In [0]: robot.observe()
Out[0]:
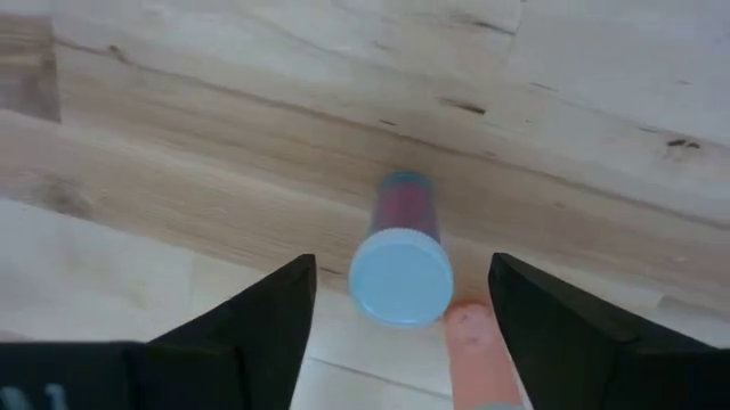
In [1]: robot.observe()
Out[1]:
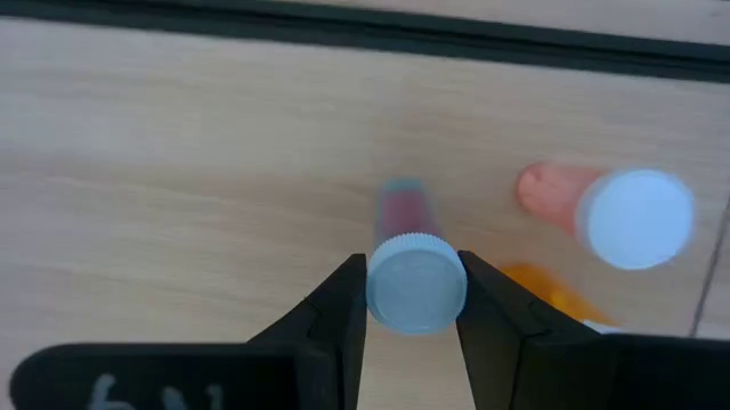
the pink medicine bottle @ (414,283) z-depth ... 8.6 cm.
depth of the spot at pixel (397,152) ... 16.5 cm.
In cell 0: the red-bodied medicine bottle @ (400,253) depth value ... 9.6 cm.
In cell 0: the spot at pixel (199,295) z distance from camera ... 19.5 cm.
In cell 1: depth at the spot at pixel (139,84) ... 16.9 cm.
